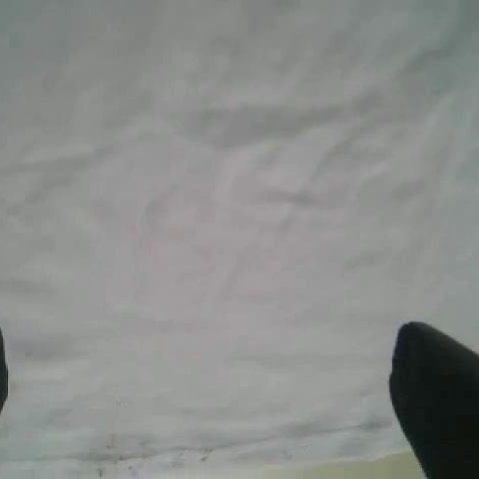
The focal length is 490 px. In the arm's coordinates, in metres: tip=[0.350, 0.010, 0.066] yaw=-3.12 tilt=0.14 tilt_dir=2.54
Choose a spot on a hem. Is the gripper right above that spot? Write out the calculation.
Hem: pixel (201, 454)
Going straight down, the gripper lands at: (171, 213)
Offset right in the image ≈ 0.014 m
Offset up in the image ≈ -0.125 m
Image right, in the arm's axes = (cos(yaw), sin(yaw)) = (cos(-3.12), sin(-3.12)) = (-1.000, -0.022)
Image up, in the arm's axes = (-sin(yaw), cos(yaw)) = (0.022, -1.000)
Move = offset right · image right + offset up · image up = 0.014 · (-1.000, -0.022) + (-0.125) · (0.022, -1.000) = (-0.017, 0.125) m
Target = tip + move = (0.350, 0.010) + (-0.017, 0.125) = (0.333, 0.135) m
Length of the move = √((-0.017)² + 0.125²) = 0.126 m
Lined up (within 0.02 m)? 0.126 ≥ 0.02, so no
